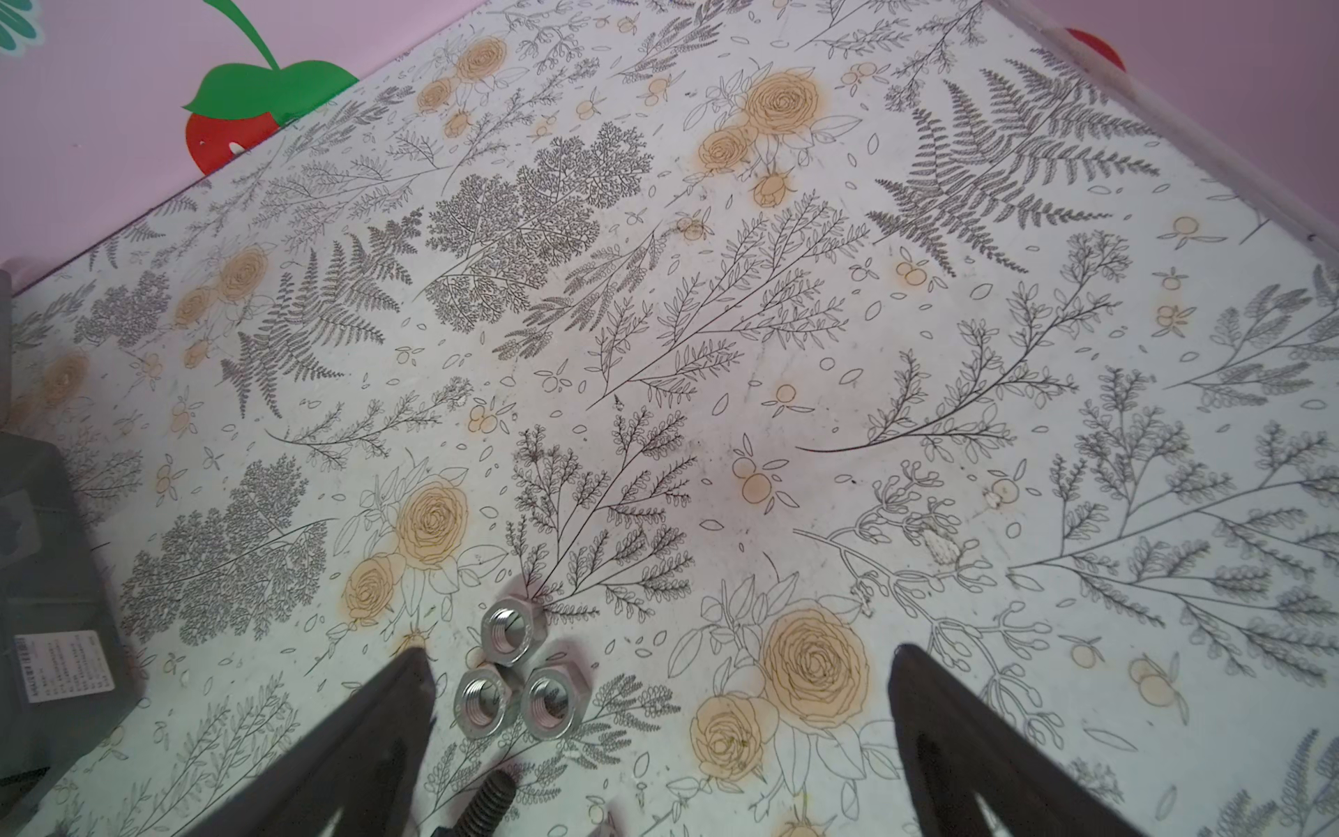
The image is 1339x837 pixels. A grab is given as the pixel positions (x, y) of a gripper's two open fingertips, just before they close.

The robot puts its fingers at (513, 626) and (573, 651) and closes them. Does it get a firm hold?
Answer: No

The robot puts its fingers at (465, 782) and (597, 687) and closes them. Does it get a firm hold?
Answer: No

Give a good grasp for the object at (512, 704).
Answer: [[512, 571], [547, 778]]

